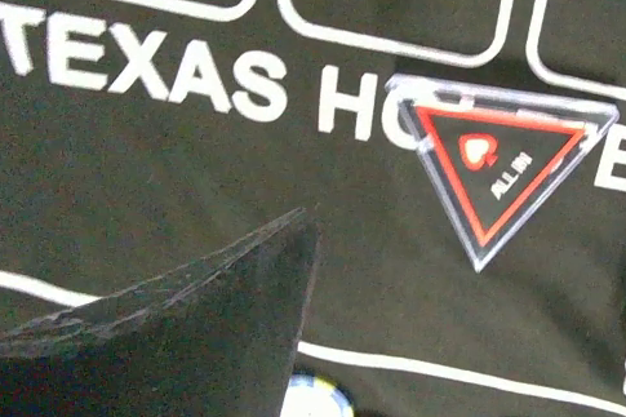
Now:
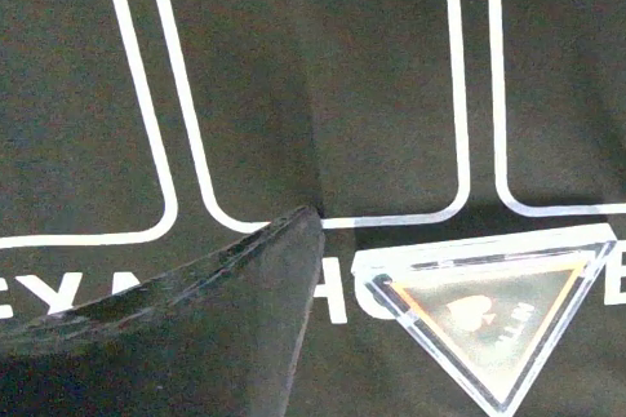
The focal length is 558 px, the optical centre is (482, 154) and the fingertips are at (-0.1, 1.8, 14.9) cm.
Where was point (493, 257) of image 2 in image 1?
[508, 105]
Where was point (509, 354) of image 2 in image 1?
[500, 200]
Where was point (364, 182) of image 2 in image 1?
[418, 14]
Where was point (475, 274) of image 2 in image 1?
[490, 117]
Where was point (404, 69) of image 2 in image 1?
out of view
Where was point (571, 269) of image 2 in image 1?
[572, 133]
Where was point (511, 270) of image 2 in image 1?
[521, 121]
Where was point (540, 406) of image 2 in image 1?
[514, 264]
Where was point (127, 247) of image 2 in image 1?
[205, 21]
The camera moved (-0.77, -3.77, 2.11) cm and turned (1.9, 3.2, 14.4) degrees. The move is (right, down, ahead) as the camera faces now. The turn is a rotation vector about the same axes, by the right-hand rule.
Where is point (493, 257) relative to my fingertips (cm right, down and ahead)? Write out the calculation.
Match in image 1: (508, 105)
Lens distortion: small
Without the rotation = (508, 105) rotated by (-1.9, -3.2, -14.4) degrees = (466, 122)
Parallax in y = 122 − 257 = -135 px
Pixels from centre = 122 − 154 = -32 px
Depth = (focal length × move down − pixels from centre × move ahead) / parallax = (558 × (-3.77) − (-32) × 2.11) / (-135) = (-2103.66 − (-67.52)) / (-135) = -2036.14 / (-135) = 15.1 cm
Right of the camera = (x − centre x) × depth / focal length = (493 − 482) × 15.1 / 558 = 0.3 cm
Down from the camera = (y − centre y) × depth / focal length = (257 − 154) × 15.1 / 558 = 2.8 cm
Offset = (right, down, depth) − fingertips = (0.3, 2.8, 15.1) − (-0.1, 1.8, 14.9) = (0.4, 1.0, 0.2) cm
If I closed now, would that point be between the fingertips? yes
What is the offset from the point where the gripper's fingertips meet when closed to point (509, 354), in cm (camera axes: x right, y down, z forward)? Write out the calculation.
Match in image 1: (500, 200)
Lens distortion: small
Without the rotation = (500, 200) rotated by (-1.9, -3.2, -14.4) degrees = (482, 216)
Parallax in y = 216 − 354 = -138 px
Pixels from centre = 216 − 154 = 62 px
Depth = (focal length × move down − pixels from centre × move ahead) / parallax = (558 × (-3.77) − 62 × 2.11) / (-138) = (-2103.66 − 130.82) / (-138) = -2234.48 / (-138) = 16.2 cm
Right of the camera = (x − centre x) × depth / focal length = (509 − 482) × 16.2 / 558 = 0.8 cm
Down from the camera = (y − centre y) × depth / focal length = (354 − 154) × 16.2 / 558 = 5.8 cm
Offset = (right, down, depth) − fingertips = (0.8, 5.8, 16.2) − (-0.1, 1.8, 14.9) = (0.9, 4.0, 1.3) cm
If I closed now, would that point be between the fingertips? no
